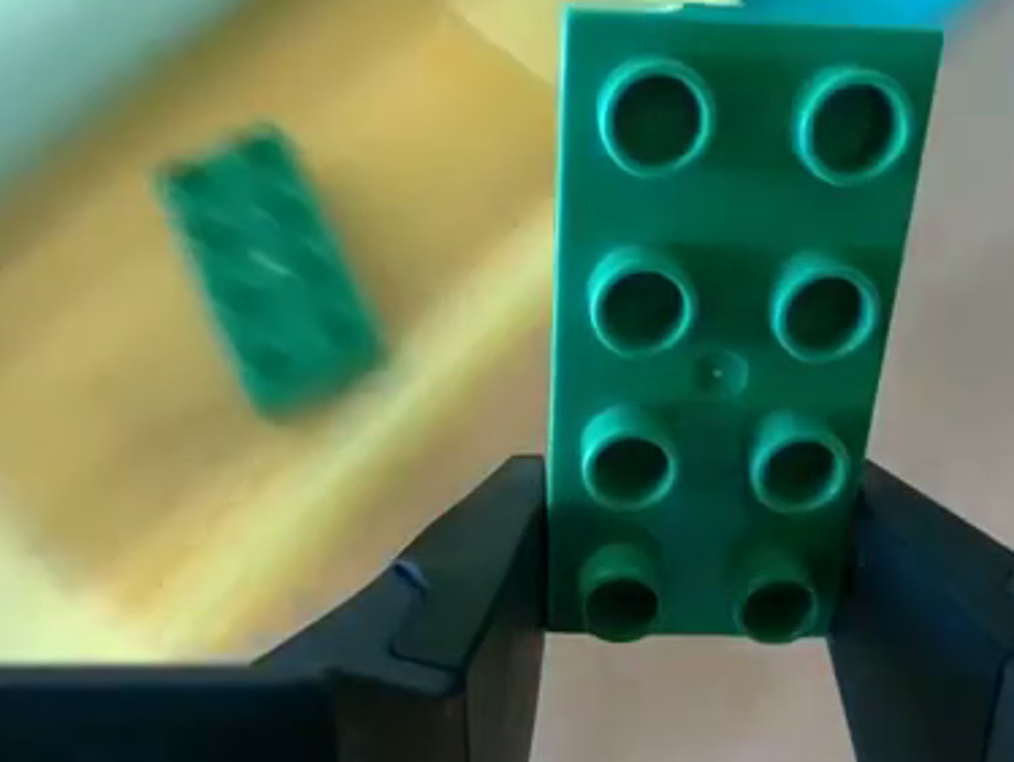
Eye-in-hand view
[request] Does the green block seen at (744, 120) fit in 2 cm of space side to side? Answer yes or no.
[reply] No.
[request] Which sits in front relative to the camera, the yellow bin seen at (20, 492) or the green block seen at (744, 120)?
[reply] The green block.
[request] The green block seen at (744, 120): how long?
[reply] 6.0 cm.
